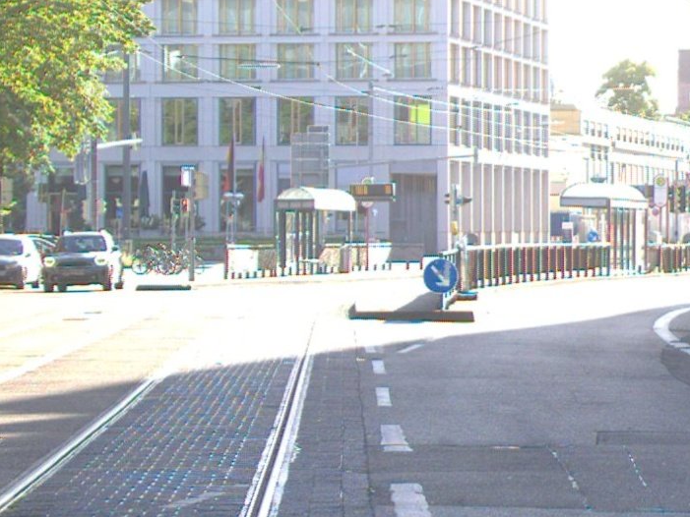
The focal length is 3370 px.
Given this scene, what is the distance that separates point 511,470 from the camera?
21113 millimetres

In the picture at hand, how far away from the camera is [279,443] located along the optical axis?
76.5 ft

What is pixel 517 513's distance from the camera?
17.9m

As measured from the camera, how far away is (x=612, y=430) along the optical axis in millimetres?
25585

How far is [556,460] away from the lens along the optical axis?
72.0 feet

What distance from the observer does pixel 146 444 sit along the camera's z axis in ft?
75.6

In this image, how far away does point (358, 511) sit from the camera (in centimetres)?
1772

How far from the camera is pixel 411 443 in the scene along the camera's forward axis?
926 inches
